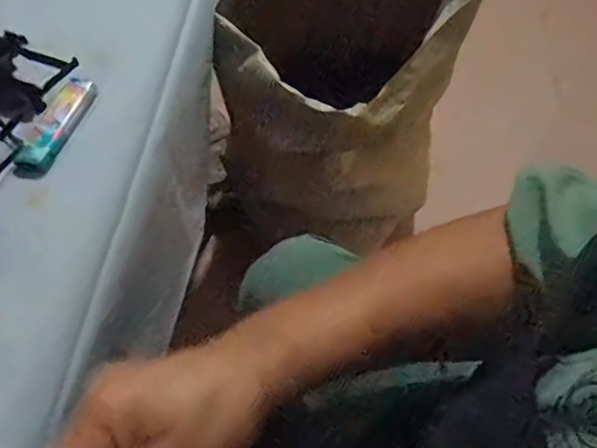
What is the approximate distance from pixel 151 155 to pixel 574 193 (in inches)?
11.56

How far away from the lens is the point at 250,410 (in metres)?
0.252

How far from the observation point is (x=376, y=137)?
50.0cm

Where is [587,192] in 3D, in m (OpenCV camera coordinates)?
(0.149, -0.016, 0.294)

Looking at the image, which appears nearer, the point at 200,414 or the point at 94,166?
the point at 200,414

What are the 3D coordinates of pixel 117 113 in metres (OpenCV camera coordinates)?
(-0.138, -0.084, 0.432)

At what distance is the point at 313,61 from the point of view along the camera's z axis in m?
0.761

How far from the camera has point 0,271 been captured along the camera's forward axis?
34.2 centimetres

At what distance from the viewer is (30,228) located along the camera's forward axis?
358 mm

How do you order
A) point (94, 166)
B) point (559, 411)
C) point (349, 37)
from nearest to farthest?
point (559, 411), point (94, 166), point (349, 37)

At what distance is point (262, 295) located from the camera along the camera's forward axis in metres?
0.473

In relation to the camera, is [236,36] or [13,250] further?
[236,36]

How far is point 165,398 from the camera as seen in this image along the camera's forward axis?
24.0 cm

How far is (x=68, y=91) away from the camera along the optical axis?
40.0 centimetres

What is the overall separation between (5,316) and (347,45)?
0.528m

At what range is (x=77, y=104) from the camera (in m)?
0.393

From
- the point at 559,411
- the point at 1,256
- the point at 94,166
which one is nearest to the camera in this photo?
the point at 559,411

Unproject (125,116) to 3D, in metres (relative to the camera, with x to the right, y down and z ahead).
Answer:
(-0.132, -0.082, 0.436)

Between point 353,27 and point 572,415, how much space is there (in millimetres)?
568

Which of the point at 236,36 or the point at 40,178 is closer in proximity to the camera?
the point at 40,178

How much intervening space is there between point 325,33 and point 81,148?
16.73 inches

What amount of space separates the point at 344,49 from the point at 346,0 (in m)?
0.062

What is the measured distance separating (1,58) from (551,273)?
379mm
